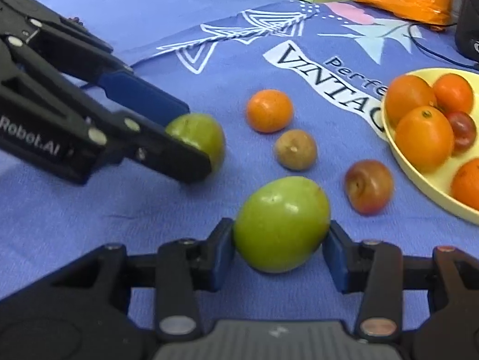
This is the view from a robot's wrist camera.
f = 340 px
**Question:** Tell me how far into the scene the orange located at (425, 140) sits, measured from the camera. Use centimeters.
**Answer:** The depth is 20.4 cm.

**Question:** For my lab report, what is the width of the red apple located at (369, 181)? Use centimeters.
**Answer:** Something like 2.8 cm.

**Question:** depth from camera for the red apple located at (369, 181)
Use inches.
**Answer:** Its depth is about 7.3 in.

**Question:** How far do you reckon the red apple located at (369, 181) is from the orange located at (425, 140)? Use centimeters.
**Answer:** Somewhere around 5.3 cm.

